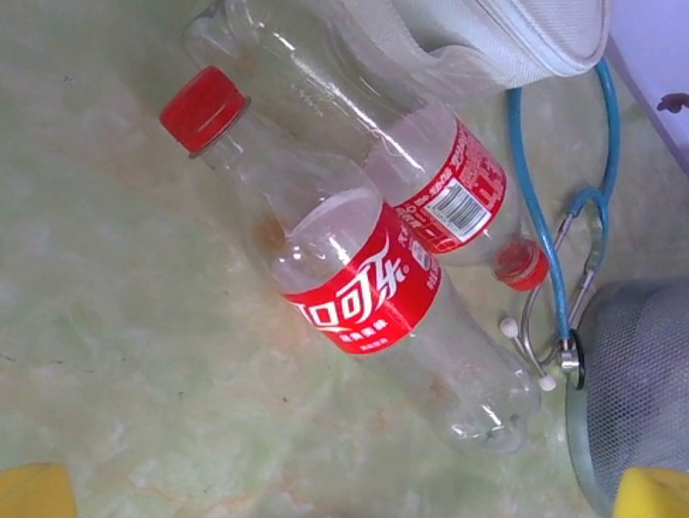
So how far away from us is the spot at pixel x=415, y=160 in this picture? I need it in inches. Depth: 9.9 inches.
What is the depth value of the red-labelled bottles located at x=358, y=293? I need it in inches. 8.8 inches, roughly.
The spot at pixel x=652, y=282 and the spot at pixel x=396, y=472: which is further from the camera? The spot at pixel x=652, y=282, it's more distant.
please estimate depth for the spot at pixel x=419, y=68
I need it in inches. Maybe 10.3 inches.
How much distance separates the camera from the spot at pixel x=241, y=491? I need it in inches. Around 9.5 inches.
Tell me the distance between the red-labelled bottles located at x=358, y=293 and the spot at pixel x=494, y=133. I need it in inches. Approximately 8.7 inches.
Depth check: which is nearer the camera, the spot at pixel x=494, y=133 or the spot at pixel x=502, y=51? Looks like the spot at pixel x=502, y=51.
